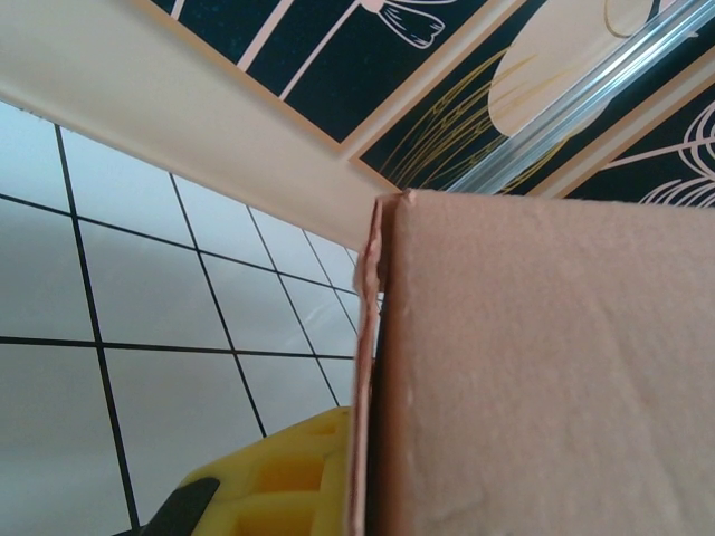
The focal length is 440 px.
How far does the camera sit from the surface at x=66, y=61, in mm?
Somewhere near 337 millimeters.
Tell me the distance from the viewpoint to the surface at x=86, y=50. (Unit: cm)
Its depth is about 33.8 centimeters.
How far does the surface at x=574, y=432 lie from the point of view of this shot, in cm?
Roughly 5.3 centimeters from the viewpoint.
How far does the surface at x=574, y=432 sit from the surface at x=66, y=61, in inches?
My estimate is 16.5 inches.
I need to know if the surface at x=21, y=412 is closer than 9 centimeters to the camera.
No.
